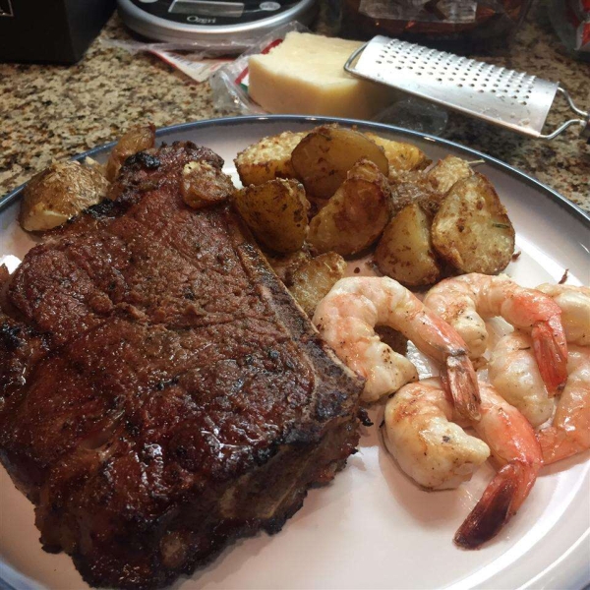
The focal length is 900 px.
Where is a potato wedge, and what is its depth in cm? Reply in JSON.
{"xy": [473, 228], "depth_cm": 44.6}
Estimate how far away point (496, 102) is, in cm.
53.3
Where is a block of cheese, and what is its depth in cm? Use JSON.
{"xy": [313, 80], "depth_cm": 55.6}
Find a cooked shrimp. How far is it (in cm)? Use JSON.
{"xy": [464, 452], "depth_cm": 36.9}
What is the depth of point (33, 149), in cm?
56.3
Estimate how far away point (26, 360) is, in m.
0.375
